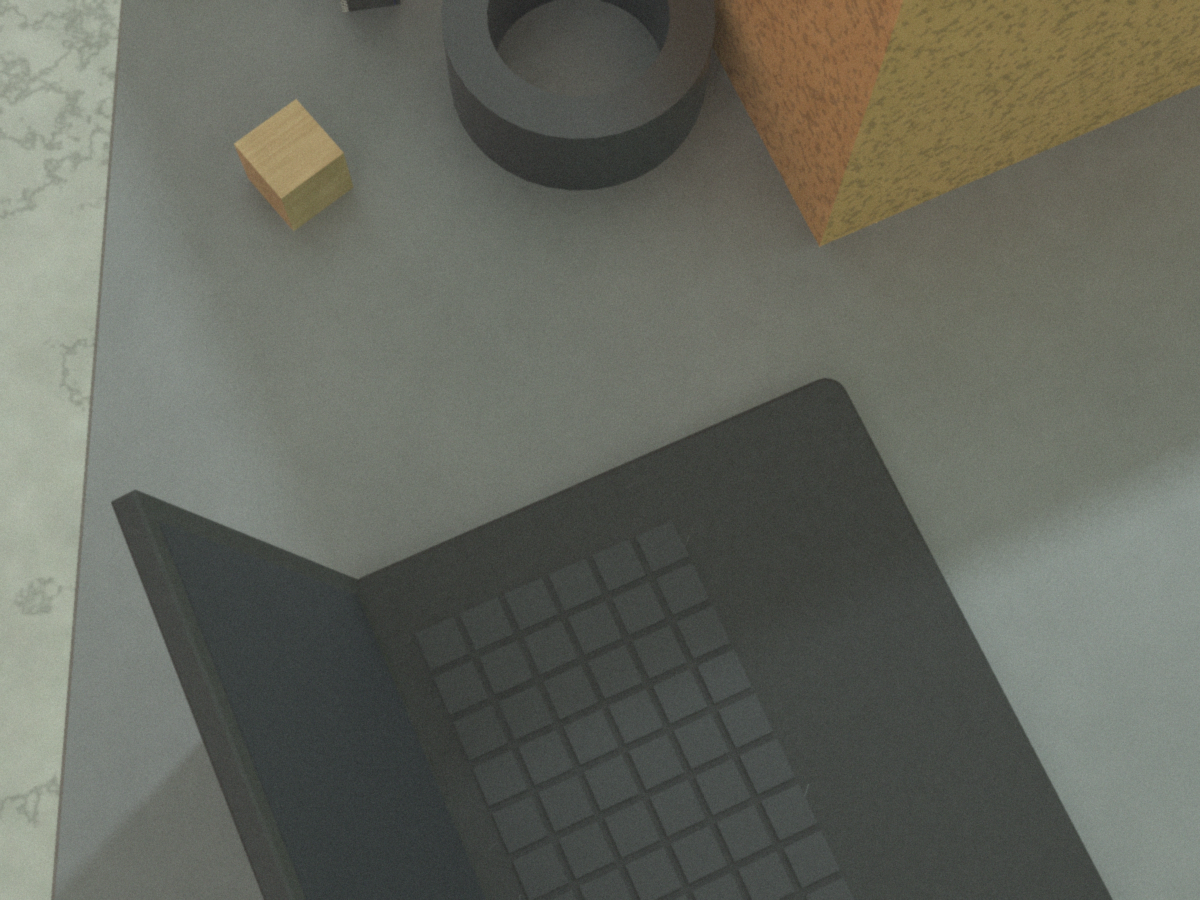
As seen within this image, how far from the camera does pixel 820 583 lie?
66.9 centimetres

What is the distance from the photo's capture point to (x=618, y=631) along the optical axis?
66.1 centimetres

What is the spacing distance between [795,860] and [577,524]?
155mm

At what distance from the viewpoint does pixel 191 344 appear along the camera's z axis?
27.83 inches

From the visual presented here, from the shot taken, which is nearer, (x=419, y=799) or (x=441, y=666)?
(x=419, y=799)

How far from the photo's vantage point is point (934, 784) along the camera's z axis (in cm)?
64.6

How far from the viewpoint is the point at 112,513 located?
685 mm

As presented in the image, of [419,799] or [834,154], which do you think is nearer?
[419,799]

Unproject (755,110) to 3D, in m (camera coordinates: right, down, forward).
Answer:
(0.067, -0.147, 0.730)

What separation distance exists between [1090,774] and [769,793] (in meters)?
0.128

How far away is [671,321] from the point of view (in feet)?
2.339

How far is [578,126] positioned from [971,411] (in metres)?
0.201

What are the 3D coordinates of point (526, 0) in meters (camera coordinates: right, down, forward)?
(-0.032, -0.199, 0.745)

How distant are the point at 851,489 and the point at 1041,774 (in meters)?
0.132

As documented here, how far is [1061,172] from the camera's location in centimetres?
73.6

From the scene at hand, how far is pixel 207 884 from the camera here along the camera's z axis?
0.643m

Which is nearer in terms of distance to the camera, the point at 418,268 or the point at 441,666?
the point at 441,666
